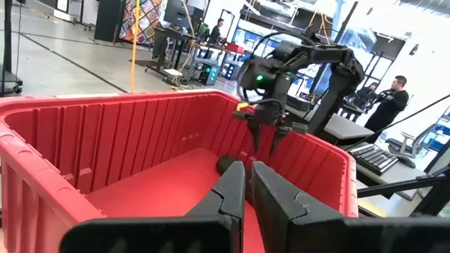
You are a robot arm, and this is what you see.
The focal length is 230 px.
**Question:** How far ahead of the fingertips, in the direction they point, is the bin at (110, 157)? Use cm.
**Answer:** 28.2cm

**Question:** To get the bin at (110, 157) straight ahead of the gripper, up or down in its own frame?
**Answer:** down

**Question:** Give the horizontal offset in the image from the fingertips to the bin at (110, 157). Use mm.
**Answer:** left by 229mm

